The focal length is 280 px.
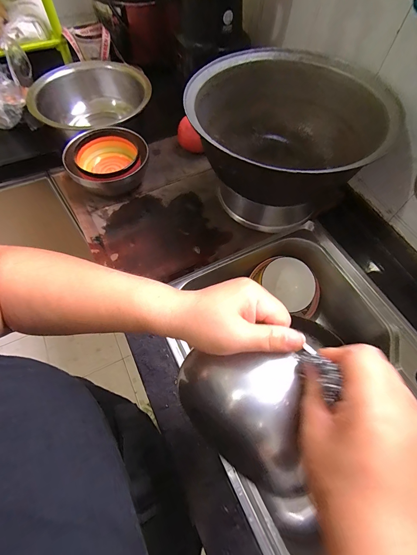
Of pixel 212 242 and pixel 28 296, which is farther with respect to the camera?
pixel 212 242

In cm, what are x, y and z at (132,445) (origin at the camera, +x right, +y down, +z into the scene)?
(-9.0, 19.9, 32.9)

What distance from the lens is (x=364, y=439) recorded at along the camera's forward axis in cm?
14.6

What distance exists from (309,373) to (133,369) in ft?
3.908

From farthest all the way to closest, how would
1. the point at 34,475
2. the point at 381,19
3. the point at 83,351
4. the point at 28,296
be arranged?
the point at 83,351 > the point at 381,19 > the point at 28,296 > the point at 34,475

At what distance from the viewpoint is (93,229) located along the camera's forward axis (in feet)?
2.005

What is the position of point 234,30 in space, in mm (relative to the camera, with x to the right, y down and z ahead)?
(64, -620, 698)

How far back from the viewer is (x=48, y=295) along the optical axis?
0.822 feet

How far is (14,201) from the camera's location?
0.848 meters

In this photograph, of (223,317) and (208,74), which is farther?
(208,74)

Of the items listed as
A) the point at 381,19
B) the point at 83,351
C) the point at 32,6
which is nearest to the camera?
the point at 381,19

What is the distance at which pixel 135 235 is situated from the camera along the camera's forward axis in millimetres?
605

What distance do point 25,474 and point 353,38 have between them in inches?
30.43

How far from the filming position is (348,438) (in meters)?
0.150

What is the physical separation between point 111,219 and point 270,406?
1.710ft

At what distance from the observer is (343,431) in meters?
0.154

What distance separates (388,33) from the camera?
1.551 feet

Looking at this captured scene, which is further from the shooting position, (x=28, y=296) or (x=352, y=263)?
(x=352, y=263)

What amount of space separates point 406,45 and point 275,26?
1.227 ft

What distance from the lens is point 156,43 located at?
2.941 ft

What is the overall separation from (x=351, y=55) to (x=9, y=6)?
0.927 m

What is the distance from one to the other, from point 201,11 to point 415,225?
2.259ft

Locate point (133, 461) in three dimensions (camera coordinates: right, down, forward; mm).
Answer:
(-86, 212, 319)
